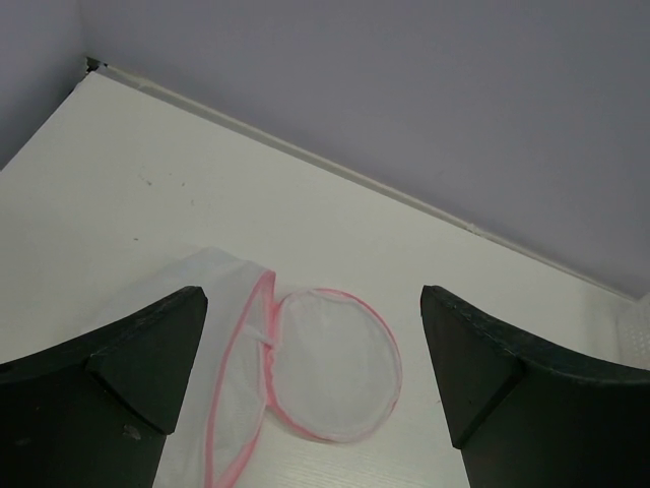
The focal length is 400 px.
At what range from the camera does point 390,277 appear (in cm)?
52.3

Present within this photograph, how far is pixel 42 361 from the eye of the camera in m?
0.079

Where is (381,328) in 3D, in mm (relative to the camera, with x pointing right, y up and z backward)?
(65, -95, -480)

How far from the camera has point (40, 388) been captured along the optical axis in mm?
65

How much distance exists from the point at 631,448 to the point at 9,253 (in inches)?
18.11

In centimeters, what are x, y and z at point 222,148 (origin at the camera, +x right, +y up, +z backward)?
(-13.8, 13.3, -52.2)

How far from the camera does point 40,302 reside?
1.165 feet

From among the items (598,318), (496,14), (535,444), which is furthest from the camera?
(598,318)

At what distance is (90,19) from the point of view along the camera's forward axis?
19.66 inches

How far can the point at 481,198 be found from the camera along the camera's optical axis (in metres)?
0.609

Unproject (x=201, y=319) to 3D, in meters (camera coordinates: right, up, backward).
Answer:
(-0.047, -0.026, -0.149)

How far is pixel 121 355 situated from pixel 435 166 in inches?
21.56

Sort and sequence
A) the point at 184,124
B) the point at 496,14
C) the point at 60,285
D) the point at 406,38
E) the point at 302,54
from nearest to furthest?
the point at 60,285, the point at 496,14, the point at 406,38, the point at 302,54, the point at 184,124

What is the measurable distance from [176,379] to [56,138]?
1.444 ft

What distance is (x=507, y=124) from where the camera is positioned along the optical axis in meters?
0.497

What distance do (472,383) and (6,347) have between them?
15.20 inches

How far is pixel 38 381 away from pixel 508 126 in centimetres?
54.4

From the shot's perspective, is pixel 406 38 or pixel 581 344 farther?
pixel 581 344

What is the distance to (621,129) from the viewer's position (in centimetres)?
47.0

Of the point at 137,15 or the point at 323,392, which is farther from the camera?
the point at 137,15

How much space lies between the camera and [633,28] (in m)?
0.384

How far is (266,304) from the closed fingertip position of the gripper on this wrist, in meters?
0.266

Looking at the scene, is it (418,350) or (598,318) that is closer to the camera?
(418,350)

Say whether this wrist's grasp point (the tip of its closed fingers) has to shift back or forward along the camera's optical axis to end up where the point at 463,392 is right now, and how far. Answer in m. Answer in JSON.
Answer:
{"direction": "back", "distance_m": 0.042}

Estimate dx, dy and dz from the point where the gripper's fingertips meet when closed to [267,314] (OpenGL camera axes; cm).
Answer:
(-5.5, -5.0, -25.6)

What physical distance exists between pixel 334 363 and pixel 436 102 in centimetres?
33.8

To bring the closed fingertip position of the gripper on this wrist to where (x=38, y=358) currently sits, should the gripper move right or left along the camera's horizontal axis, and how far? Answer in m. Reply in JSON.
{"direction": "left", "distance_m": 0.055}
